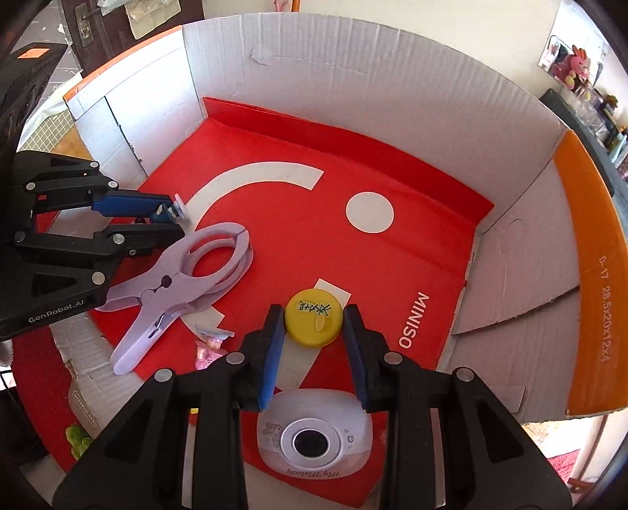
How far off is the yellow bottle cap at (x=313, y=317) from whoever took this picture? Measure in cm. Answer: 11.1 cm
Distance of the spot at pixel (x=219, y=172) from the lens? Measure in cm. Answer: 16.6 cm
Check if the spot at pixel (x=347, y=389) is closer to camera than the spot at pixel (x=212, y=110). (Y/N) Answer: Y
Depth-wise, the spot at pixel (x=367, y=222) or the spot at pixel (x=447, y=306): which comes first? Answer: The spot at pixel (x=447, y=306)
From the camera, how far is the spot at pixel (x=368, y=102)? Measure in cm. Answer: 13.8 cm
